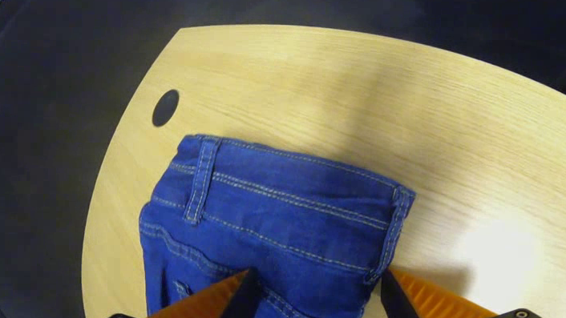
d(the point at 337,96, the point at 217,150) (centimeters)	10.3
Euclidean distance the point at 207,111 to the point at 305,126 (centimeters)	12.8
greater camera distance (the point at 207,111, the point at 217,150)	point at 207,111
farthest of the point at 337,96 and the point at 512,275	point at 337,96
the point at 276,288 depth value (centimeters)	13.9
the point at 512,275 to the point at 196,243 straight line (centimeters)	21.7
